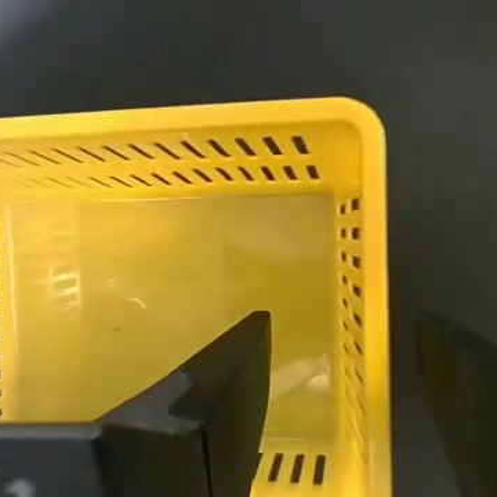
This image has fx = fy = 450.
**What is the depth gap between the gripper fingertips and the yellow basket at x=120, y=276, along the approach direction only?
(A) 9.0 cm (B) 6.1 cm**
(B) 6.1 cm

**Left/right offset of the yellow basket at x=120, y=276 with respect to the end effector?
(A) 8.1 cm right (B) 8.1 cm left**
(B) 8.1 cm left

